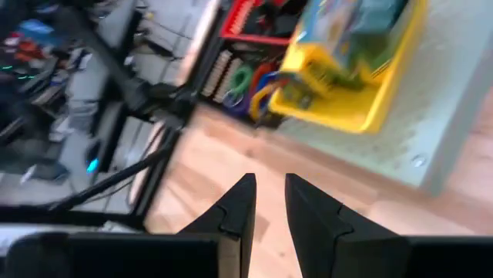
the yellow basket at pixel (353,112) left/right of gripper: right
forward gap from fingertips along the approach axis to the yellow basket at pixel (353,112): 6.2 in
